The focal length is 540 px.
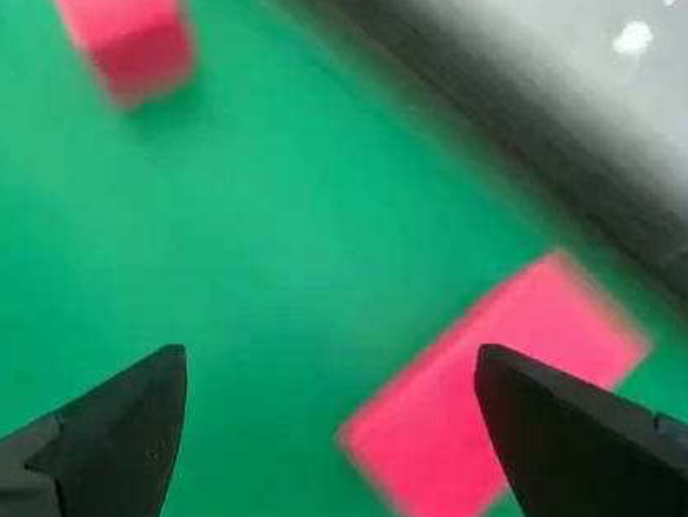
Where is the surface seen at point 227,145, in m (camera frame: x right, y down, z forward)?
(-0.034, -0.032, 0.154)

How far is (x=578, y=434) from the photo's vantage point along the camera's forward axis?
78mm

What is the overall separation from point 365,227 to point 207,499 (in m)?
0.083

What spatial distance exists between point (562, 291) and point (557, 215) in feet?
0.135

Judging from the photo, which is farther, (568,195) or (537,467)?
(568,195)

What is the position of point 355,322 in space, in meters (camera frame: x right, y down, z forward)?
(0.003, 0.017, 0.146)

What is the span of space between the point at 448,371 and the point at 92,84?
12.8 centimetres

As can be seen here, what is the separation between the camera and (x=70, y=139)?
0.148m

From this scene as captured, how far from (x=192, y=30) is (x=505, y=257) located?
114mm

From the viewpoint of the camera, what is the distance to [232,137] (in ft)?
0.506

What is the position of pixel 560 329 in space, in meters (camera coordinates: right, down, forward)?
(0.046, 0.016, 0.123)

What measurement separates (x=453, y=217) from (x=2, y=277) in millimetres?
127

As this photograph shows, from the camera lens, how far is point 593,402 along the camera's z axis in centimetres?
8.1

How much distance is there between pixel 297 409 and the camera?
0.455 feet

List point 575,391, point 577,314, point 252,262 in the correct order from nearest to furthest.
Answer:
point 575,391 < point 577,314 < point 252,262

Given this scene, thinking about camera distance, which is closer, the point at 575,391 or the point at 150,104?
the point at 575,391

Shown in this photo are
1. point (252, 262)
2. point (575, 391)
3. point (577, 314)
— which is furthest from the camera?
point (252, 262)

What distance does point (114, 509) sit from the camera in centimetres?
6.7

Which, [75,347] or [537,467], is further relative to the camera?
[75,347]

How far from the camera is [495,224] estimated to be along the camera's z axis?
15.7 cm

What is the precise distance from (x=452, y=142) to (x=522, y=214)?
0.093ft

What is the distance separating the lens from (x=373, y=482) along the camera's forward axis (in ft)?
0.450

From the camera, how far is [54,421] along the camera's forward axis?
6.6 cm
